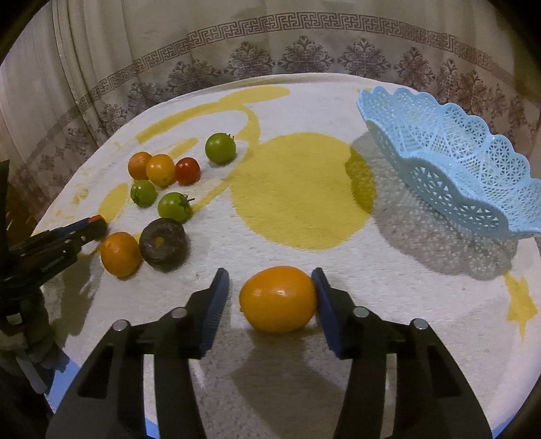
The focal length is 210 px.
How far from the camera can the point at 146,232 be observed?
142mm

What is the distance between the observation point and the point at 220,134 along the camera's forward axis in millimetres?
208

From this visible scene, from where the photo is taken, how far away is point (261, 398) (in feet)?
0.270

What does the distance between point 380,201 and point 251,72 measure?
531 millimetres

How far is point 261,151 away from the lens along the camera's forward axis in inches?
8.81

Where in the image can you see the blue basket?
(450, 162)

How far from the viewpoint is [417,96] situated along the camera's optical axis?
16.7 cm

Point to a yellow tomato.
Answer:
[278, 299]

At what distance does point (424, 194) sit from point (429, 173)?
0.032 meters

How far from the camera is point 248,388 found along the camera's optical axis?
3.44 inches

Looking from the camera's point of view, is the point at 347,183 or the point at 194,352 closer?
the point at 194,352

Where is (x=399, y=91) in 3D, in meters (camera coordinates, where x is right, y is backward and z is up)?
(0.149, -0.167, 0.148)

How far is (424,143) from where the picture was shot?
17.7 cm

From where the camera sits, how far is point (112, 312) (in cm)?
12.5

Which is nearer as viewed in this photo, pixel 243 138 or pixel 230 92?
pixel 243 138

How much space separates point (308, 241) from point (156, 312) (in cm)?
12.2

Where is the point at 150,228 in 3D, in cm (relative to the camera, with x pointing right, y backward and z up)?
(-9.2, -14.3, -0.6)

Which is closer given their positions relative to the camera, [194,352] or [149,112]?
[194,352]

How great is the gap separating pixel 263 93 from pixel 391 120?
0.275 meters
